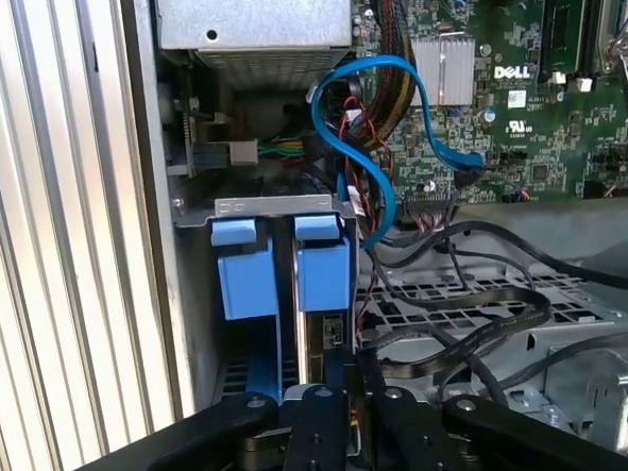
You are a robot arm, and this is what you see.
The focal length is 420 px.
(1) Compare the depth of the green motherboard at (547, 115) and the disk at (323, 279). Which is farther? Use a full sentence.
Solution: Of the green motherboard at (547, 115) and the disk at (323, 279), the camera is farther from the green motherboard.
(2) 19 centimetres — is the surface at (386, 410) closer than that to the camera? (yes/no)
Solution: yes
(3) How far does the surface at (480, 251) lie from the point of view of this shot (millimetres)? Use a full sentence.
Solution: Along the camera's viewing axis, the surface at (480, 251) is 337 millimetres out.
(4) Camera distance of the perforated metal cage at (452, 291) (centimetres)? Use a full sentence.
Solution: The estimated depth of the perforated metal cage at (452, 291) from the camera is 30.5 centimetres.
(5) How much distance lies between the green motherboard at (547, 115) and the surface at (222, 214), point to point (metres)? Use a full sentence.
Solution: The green motherboard at (547, 115) and the surface at (222, 214) are 0.262 metres apart.
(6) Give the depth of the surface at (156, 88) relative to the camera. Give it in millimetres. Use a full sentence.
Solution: In camera coordinates, the surface at (156, 88) has a depth of 134 millimetres.
